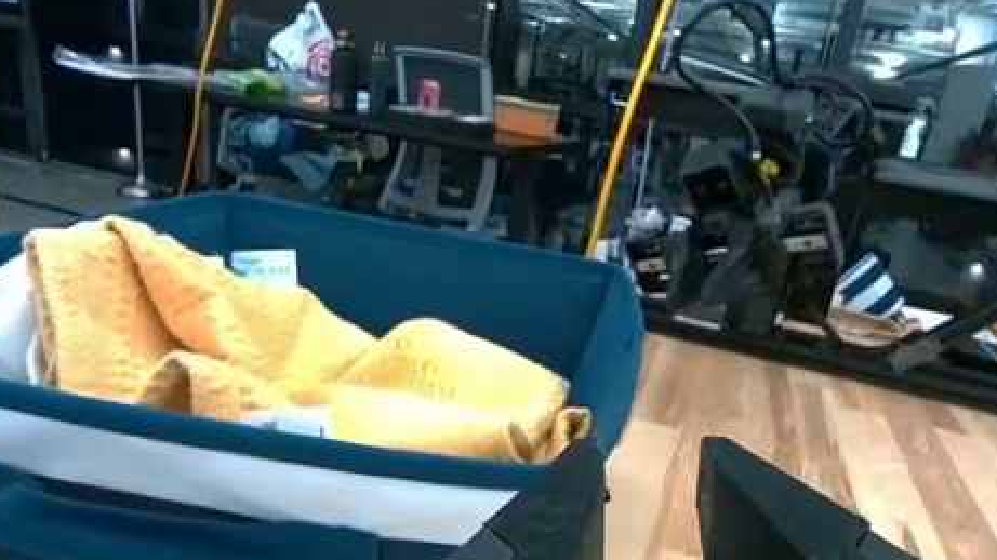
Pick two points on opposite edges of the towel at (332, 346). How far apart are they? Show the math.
Physical span ~ 22.7 cm
Edges: (33, 294), (568, 387)
Span in pixels = sqrt((568 - 33)**2 + (387 - 294)**2) = 543 px
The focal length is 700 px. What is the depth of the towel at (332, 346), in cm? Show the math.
Distance = focal length * physical span / span in pixels = 700 * 22.7 / 543 = 29.3 cm
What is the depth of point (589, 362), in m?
0.417
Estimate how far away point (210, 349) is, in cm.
27.0
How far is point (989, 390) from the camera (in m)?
0.724
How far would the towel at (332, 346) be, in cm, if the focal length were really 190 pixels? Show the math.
Distance = focal length * physical span / span in pixels = 190 * 22.7 / 543 = 7.9 cm
